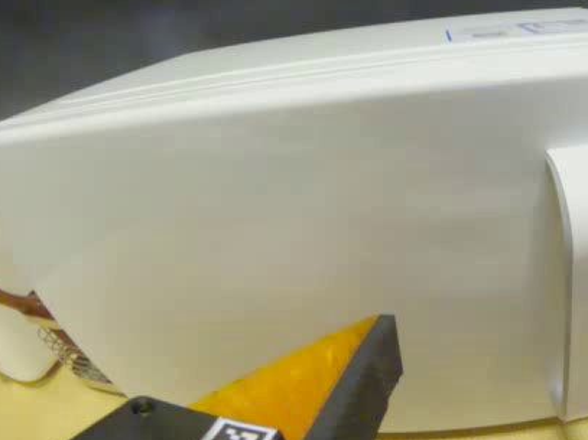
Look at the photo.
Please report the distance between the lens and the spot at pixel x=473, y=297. ~18.5 centimetres.
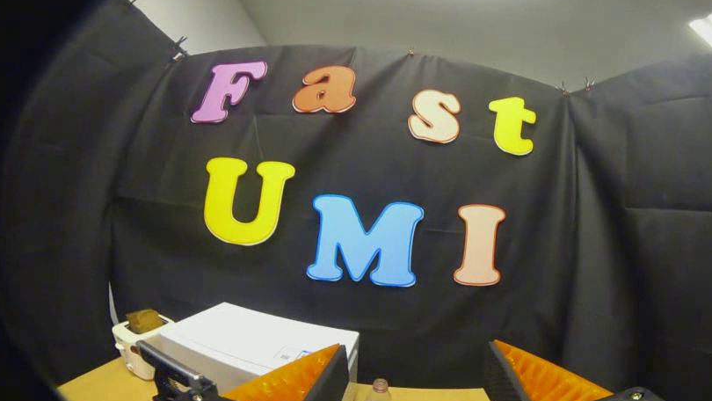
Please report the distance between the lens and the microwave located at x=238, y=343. ~50.5 centimetres.
